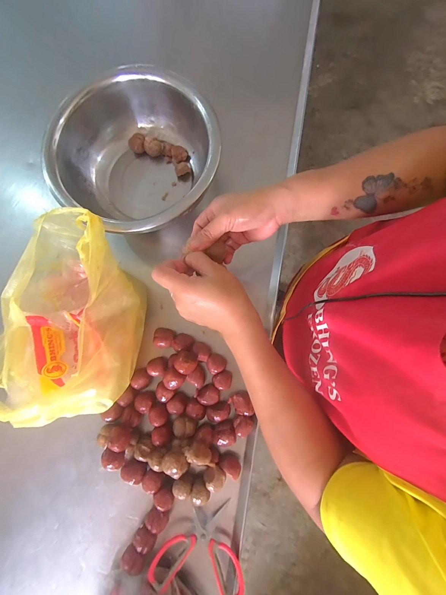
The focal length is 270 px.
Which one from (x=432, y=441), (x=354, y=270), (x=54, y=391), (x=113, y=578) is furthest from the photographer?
(x=113, y=578)

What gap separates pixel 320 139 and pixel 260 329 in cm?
146.9

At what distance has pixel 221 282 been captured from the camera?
0.298m

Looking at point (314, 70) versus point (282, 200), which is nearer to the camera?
point (282, 200)

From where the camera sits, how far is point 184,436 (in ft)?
1.415

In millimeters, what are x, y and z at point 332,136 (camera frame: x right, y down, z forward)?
(576, -844, 1404)

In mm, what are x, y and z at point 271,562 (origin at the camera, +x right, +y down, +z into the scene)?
(193, 1066, 1079)

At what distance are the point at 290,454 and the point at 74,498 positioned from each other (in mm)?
397

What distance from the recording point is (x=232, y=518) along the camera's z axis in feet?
1.415

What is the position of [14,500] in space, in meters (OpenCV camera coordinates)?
(-0.350, 0.340, 0.450)

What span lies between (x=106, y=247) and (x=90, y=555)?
0.488 m

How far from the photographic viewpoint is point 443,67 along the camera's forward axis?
1415 millimetres

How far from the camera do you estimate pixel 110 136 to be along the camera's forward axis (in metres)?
0.445

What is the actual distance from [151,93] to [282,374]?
0.519 metres

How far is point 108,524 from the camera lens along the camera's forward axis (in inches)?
17.28

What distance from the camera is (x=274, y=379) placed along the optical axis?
29.5 centimetres

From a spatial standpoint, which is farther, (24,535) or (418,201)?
(24,535)

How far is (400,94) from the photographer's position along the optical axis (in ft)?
4.603

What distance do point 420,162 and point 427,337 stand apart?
23.8 cm

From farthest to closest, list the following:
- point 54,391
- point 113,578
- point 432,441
point 113,578
point 54,391
point 432,441

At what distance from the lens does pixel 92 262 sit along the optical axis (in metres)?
0.376

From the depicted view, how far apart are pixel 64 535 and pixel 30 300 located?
1.278 ft

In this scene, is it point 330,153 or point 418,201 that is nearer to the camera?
point 418,201
